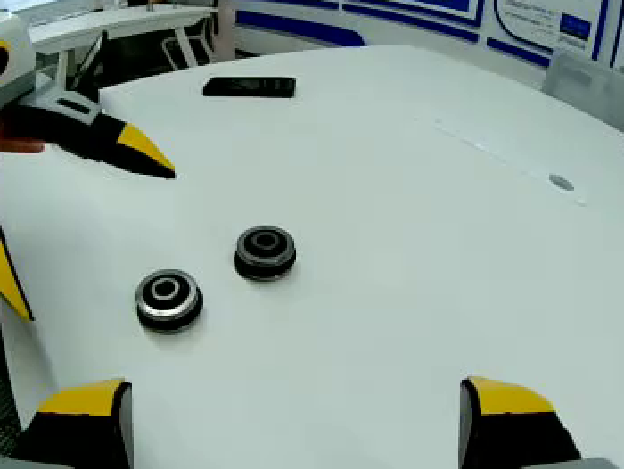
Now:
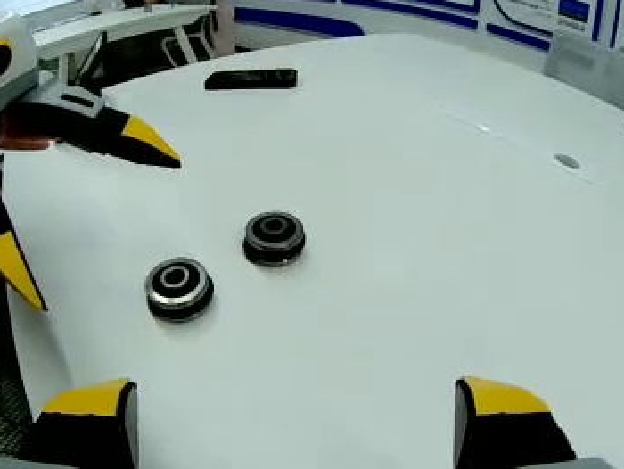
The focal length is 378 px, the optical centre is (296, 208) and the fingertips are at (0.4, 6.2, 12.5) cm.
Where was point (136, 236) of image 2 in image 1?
[130, 240]
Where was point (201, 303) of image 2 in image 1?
[191, 315]
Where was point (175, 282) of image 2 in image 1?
[165, 294]
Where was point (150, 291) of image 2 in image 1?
[140, 301]
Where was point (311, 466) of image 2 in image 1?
out of view
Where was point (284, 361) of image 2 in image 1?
[273, 375]
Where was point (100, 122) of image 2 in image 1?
[96, 129]
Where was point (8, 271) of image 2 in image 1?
out of view
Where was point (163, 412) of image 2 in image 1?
[154, 418]
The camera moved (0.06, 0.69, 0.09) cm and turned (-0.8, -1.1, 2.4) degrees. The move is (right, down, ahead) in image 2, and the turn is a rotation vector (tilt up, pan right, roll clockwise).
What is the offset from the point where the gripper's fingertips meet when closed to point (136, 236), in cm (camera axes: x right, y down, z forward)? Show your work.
In image 1: (130, 240)
Lens distortion: small
Corrected for the turn = (130, 240) rotated by (0.8, 1.1, -2.4) degrees = (140, 241)
Shift in y = 241 − 236 = 5 px, too small to triangulate
Depth by eye ≈ 28.5 cm
Right of the camera ≈ -12.9 cm
Down from the camera ≈ 2.3 cm
From the fingertips = (right, down, depth) − fingertips = (-12.9, 2.3, 28.5) − (0.4, 6.2, 12.5) = (-13.3, -3.9, 16.0) cm
Is that point where the fingertips would close? no
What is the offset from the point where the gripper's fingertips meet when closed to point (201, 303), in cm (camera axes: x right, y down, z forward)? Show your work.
In image 1: (191, 315)
Lens distortion: too large to triangulate
Depth by eye ≈ 21.9 cm
Right of the camera ≈ -5.7 cm
Down from the camera ≈ 5.8 cm
From the fingertips = (right, down, depth) − fingertips = (-5.7, 5.8, 21.9) − (0.4, 6.2, 12.5) = (-6.1, -0.4, 9.4) cm
Is that point where the fingertips would close? no
